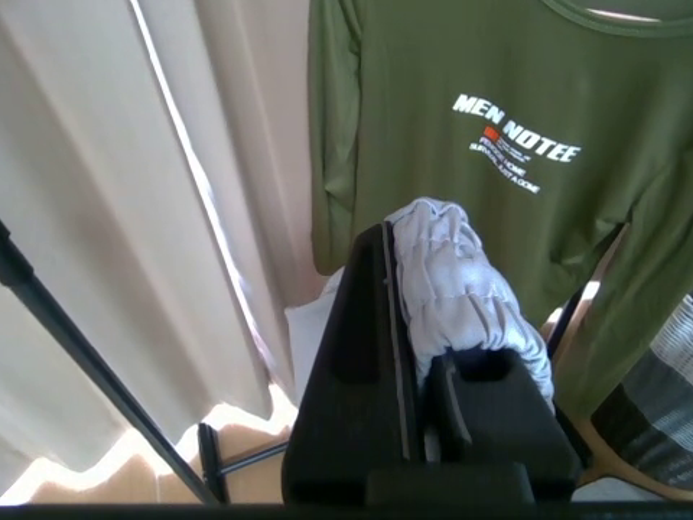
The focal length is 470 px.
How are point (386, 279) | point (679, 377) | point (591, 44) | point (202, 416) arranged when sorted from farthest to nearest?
1. point (202, 416)
2. point (679, 377)
3. point (591, 44)
4. point (386, 279)

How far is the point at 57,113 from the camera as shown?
1.775ft

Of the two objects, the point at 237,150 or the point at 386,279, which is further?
the point at 237,150

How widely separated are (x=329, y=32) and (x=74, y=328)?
410 millimetres

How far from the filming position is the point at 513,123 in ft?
1.58

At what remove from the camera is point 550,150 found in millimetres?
481

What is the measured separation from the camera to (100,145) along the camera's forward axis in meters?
0.59

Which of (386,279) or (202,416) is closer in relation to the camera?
(386,279)

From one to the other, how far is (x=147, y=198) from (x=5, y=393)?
0.47 metres

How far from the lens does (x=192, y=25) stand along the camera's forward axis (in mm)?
498

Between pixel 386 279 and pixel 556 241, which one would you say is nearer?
pixel 386 279

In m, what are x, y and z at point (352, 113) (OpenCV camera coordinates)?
(0.008, -0.177, 0.568)

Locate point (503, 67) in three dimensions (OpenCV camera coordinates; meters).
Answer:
(0.153, -0.188, 0.452)

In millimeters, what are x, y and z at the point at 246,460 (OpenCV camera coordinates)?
(-239, 479, 1128)

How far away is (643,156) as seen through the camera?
43.4 centimetres

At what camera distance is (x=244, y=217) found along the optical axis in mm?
704

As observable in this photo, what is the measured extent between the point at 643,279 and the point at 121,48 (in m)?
0.64

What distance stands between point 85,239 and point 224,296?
26.0 centimetres

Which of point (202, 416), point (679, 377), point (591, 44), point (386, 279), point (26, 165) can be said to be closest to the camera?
point (386, 279)

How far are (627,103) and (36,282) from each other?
566 millimetres

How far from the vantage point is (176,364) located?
951 millimetres

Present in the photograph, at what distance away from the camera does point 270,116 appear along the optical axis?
2.007 ft

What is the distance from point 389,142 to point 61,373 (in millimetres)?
728
